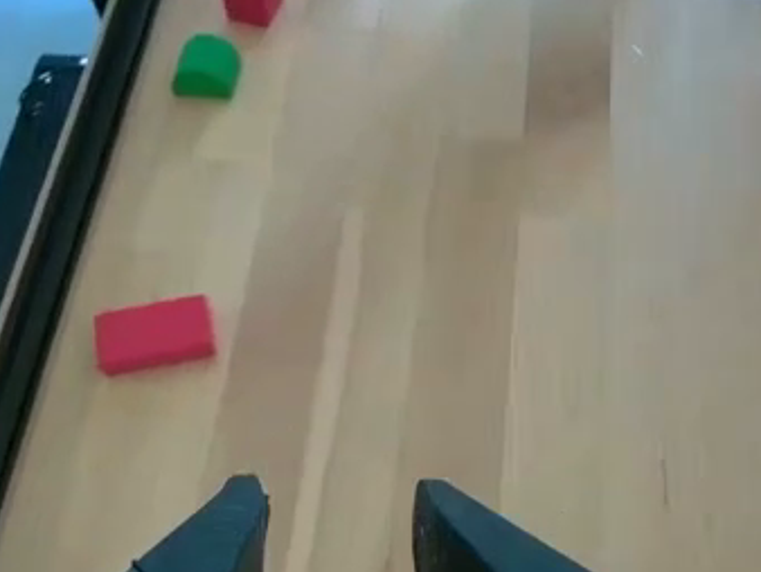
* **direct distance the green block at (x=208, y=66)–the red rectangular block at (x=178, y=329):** 176 mm
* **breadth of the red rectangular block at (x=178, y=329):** 33 mm
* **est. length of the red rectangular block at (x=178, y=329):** 61 mm
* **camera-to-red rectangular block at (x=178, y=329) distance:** 379 mm
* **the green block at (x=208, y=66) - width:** 39 mm
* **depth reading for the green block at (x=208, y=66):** 440 mm
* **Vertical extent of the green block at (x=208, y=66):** 21 mm
